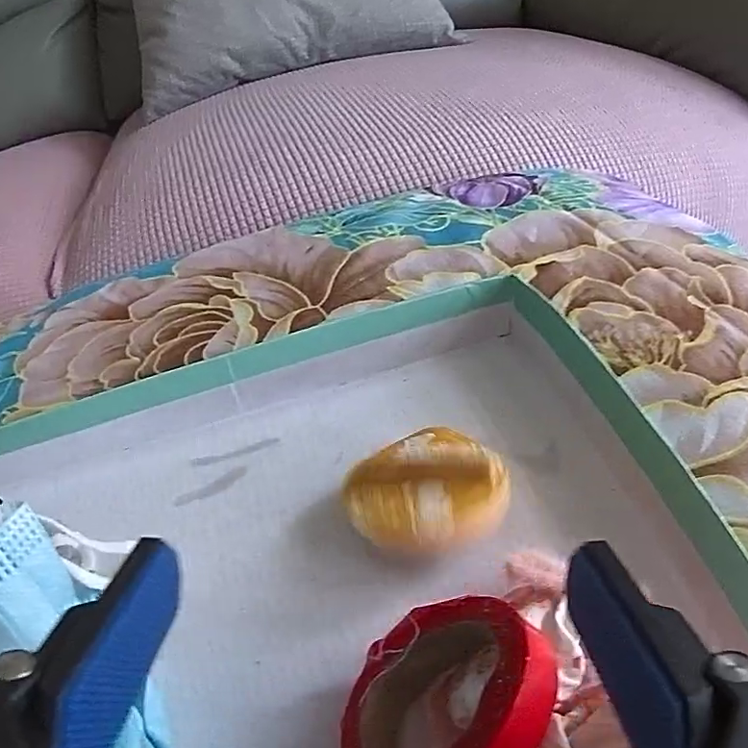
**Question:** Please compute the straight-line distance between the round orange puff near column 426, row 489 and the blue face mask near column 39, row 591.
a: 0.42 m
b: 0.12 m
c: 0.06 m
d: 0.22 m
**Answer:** b

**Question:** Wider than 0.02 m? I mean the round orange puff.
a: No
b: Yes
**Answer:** b

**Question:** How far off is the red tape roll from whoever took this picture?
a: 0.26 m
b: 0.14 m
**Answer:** b

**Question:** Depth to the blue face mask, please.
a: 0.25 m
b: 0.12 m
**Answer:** b

